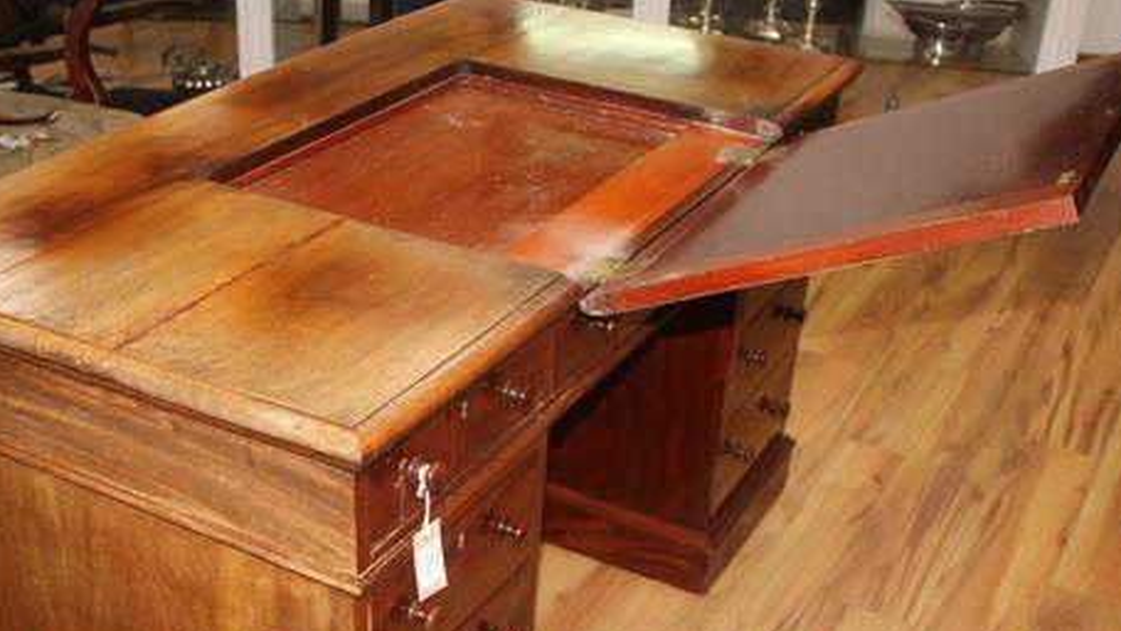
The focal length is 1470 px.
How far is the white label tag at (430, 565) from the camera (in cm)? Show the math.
Opposite edges: (424, 523), (433, 596)
True span ≈ 7.3 cm
Apparent span = sqrt((433 - 424)^2 + (596 - 523)^2) = 74 px
Distance = focal length * true span / apparent span = 1470 * 7.3 / 74 = 145.0 cm
